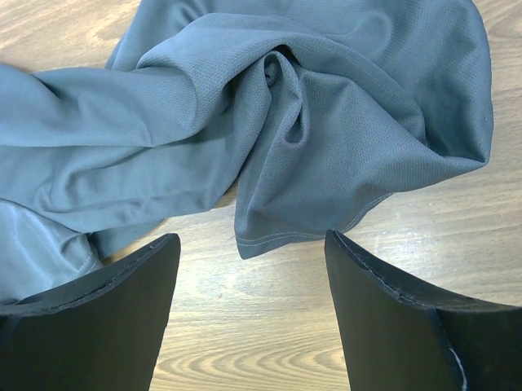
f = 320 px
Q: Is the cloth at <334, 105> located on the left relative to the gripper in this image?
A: No.
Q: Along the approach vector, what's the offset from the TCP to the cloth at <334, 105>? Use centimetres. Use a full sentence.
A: To be level with the cloth at <334, 105>, the gripper must still advance 7.1cm.
